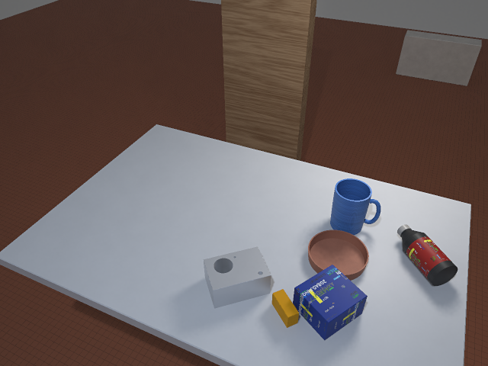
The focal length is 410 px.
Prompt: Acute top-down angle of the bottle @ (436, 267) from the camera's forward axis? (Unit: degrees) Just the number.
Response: 18

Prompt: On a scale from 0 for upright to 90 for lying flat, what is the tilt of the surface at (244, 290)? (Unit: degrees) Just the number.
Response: 0

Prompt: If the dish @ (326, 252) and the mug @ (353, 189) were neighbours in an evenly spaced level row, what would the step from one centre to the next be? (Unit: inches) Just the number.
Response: 5

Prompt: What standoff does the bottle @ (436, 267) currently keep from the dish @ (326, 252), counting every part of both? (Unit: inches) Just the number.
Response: 3

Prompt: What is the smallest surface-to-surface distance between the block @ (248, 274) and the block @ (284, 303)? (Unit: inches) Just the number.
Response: 1

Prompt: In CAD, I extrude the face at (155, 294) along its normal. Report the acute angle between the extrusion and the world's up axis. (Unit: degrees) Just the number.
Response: 0

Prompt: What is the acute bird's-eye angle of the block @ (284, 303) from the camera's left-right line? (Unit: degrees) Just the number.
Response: 65

